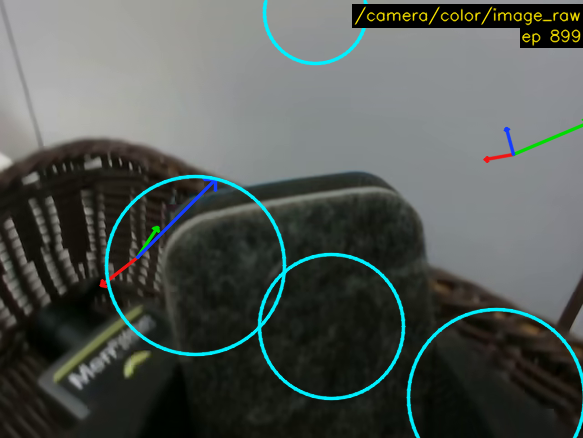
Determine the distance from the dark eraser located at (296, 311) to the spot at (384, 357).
Looks like 16 millimetres.
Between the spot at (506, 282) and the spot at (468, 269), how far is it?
About 20 millimetres.
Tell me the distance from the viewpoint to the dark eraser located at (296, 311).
Close to 80 millimetres.
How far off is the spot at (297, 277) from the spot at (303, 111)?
Straight line: 241 millimetres.
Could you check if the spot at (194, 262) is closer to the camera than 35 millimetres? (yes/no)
No.
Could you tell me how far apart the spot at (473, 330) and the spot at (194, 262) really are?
That's roughly 167 millimetres.
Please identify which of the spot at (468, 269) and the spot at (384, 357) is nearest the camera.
The nearer one is the spot at (384, 357).
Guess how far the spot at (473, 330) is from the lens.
Depth: 215 millimetres.
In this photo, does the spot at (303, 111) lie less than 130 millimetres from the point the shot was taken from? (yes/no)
No.
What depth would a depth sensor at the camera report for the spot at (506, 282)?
Roughly 295 millimetres.
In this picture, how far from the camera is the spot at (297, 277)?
About 79 millimetres from the camera.
